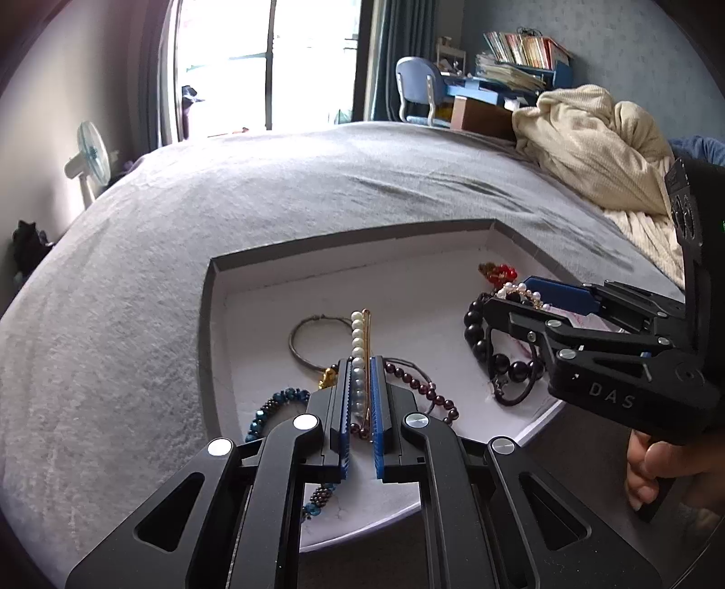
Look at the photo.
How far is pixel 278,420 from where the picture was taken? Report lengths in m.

0.131

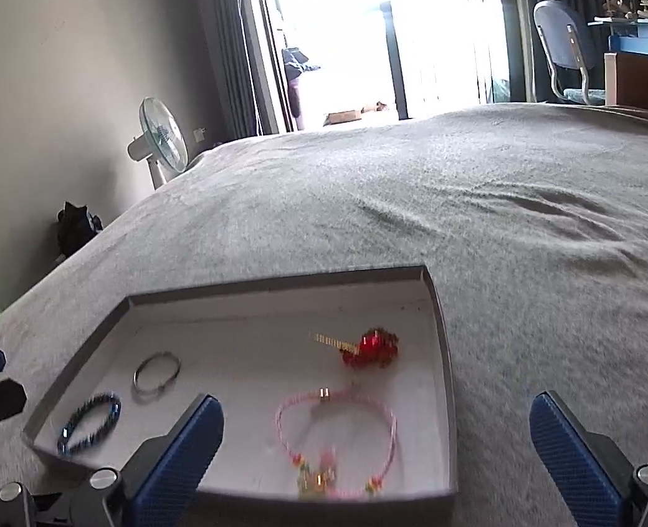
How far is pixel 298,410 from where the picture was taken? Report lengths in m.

0.234

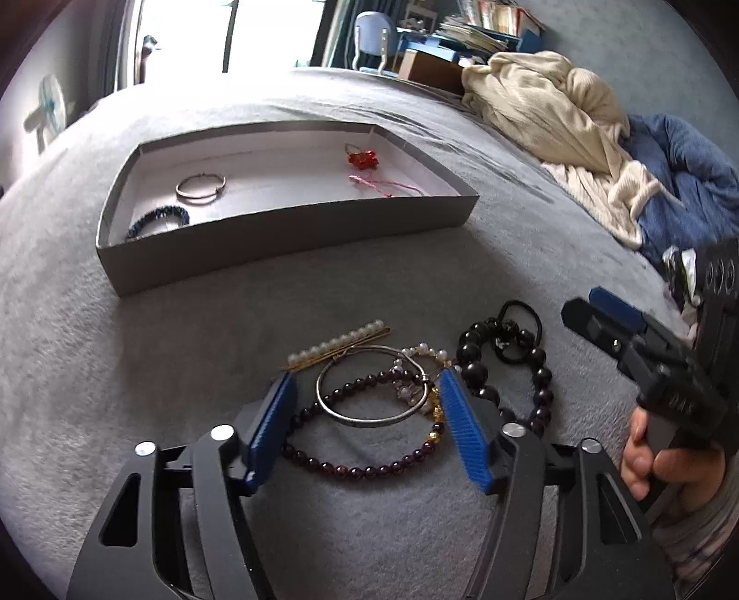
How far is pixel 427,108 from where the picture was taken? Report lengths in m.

0.750

